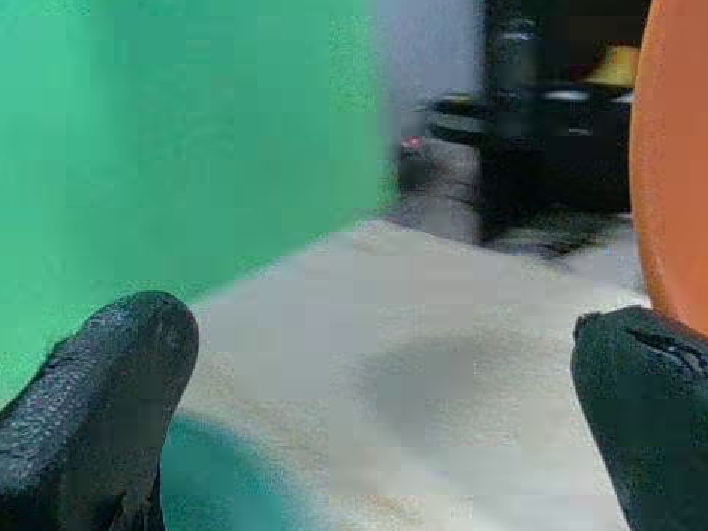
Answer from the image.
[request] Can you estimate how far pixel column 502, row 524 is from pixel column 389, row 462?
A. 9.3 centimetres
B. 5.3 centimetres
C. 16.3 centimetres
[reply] B. 5.3 centimetres
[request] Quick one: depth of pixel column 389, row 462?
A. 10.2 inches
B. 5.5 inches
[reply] A. 10.2 inches
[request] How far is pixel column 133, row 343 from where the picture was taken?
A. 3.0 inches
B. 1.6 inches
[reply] A. 3.0 inches
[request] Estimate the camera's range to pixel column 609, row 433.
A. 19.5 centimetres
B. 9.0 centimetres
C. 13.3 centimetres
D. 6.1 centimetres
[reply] B. 9.0 centimetres
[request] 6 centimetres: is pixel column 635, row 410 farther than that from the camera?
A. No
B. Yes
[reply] B. Yes
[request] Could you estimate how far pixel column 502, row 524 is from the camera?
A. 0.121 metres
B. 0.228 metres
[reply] B. 0.228 metres
